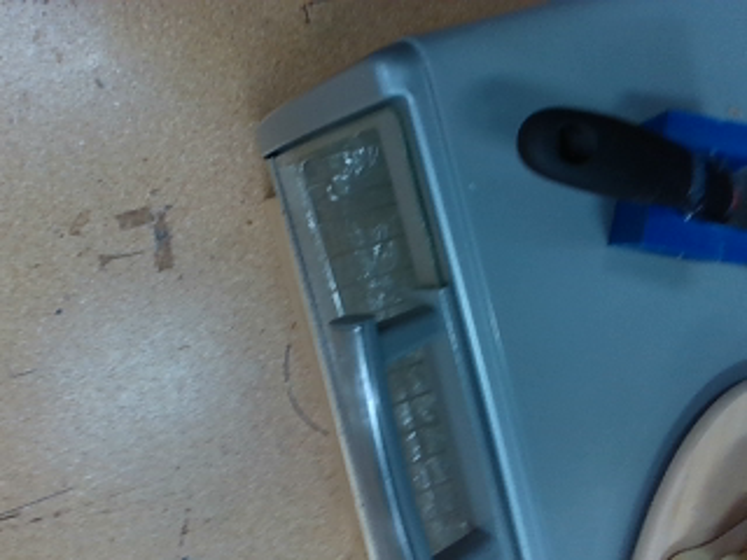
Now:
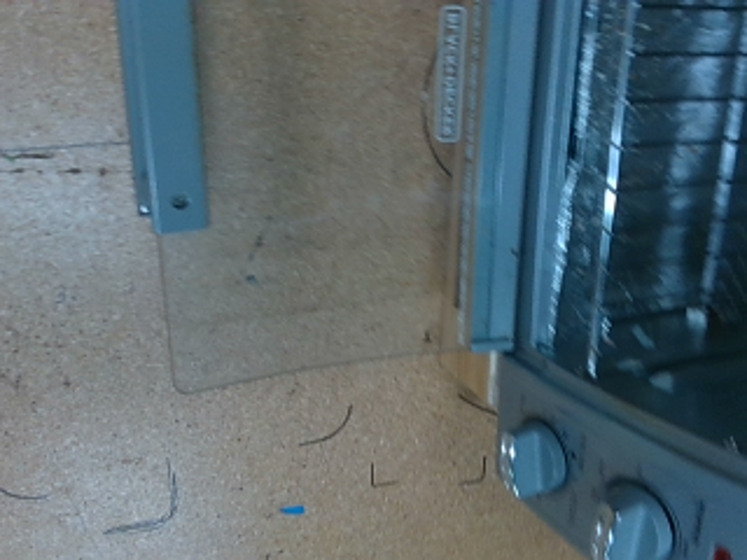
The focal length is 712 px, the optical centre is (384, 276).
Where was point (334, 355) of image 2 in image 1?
out of view
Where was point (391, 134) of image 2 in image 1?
[273, 419]
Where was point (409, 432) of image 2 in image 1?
out of view
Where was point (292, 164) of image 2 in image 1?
[201, 464]
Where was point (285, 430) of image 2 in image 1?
out of view
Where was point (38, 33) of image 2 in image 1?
out of view
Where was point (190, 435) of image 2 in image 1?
out of view
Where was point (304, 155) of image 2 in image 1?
[209, 455]
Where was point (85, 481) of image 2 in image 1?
out of view
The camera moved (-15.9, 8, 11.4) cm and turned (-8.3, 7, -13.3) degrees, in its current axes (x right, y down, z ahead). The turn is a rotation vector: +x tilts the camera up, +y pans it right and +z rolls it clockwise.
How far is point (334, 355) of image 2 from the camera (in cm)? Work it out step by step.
In image 1: out of view, so can't triangulate
Depth ≈ 42.7 cm
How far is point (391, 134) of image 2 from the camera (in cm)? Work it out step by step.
In image 1: (273, 419)
Lens distortion: small
With the camera's turn undone = (273, 419) rotated by (8.3, -7, 13.3) degrees = (166, 278)
Shift in x = 166 − 391 = -225 px
Pixels from centre = 166 − 384 = -218 px
Depth = (focal length × move right − pixels from centre × move ahead) / shift = (712 × (-15.9) − (-218) × 11.4) / (-225) = (-11320.8 − (-2485.2)) / (-225) = -8835.6 / (-225) = 39.3 cm
